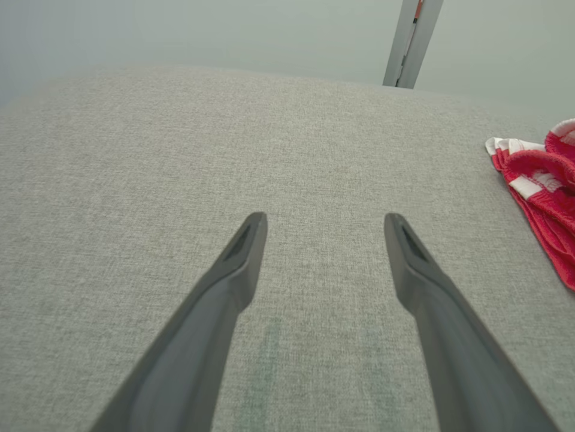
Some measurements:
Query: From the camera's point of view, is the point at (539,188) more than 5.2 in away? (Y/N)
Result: Y
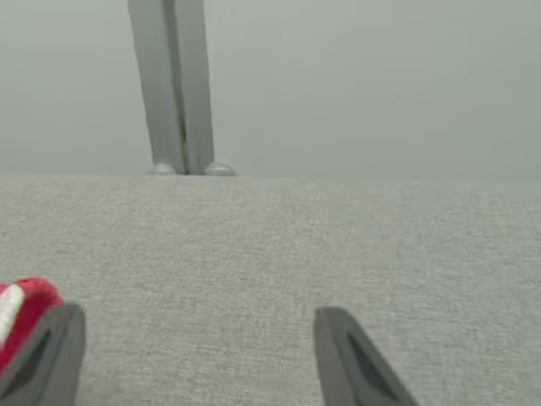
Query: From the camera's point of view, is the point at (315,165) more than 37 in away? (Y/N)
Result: N
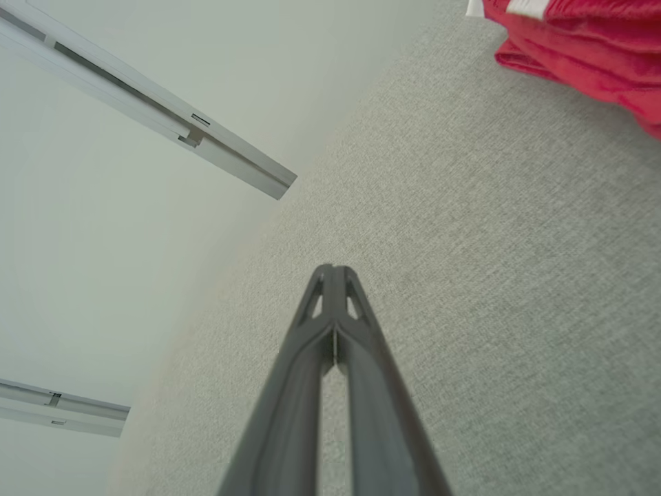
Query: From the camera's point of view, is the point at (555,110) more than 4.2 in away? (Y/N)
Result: Y
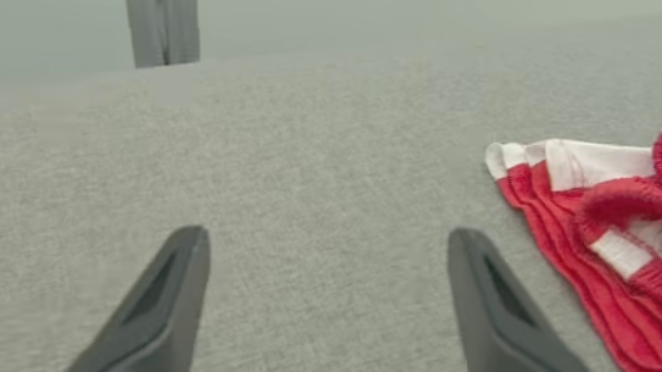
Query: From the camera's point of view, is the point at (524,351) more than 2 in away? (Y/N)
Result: Y
